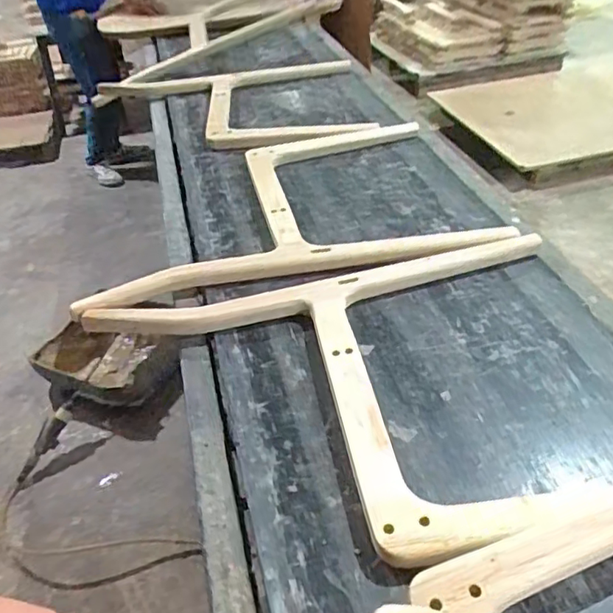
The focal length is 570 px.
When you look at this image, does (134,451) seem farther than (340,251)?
Yes

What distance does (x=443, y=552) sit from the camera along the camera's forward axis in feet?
1.926

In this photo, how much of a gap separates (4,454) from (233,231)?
1.059 metres

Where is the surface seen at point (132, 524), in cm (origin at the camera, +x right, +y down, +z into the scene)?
(-44.0, 55.2, 143.1)

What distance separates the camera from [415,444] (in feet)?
2.364

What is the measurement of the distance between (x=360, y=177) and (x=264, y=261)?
0.371 meters

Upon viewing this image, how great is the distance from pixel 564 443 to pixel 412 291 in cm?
34.3

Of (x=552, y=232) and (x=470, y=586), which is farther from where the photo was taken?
(x=552, y=232)

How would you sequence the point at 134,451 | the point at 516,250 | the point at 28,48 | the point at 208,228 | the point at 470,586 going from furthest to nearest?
the point at 28,48 → the point at 134,451 → the point at 208,228 → the point at 516,250 → the point at 470,586

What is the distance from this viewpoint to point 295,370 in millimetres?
826

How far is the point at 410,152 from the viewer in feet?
4.384

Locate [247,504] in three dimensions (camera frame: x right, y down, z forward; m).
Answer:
(-0.070, 0.236, 0.677)

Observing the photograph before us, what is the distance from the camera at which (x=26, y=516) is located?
4.827ft

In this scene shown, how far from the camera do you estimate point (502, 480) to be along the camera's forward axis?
0.682 m

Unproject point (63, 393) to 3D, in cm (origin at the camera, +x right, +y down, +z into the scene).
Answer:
(-69.5, 24.8, 162.0)

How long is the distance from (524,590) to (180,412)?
1313mm

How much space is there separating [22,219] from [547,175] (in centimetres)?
226.4

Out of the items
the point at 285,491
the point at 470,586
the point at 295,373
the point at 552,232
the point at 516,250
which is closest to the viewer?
the point at 470,586

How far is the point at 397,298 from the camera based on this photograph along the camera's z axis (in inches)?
37.19

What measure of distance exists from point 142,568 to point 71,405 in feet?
1.726

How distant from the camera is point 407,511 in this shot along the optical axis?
61.6cm

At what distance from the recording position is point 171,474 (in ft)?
4.899

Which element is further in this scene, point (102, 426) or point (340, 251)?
point (102, 426)
